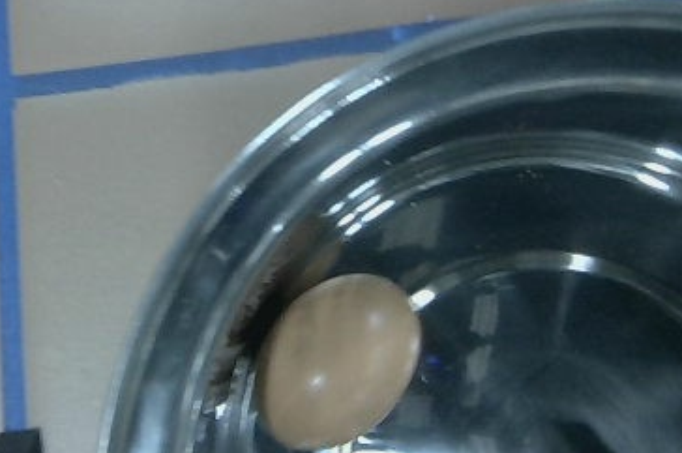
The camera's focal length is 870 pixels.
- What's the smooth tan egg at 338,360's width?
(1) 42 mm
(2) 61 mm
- 2
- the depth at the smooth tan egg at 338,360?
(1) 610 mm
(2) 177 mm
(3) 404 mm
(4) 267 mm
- 4
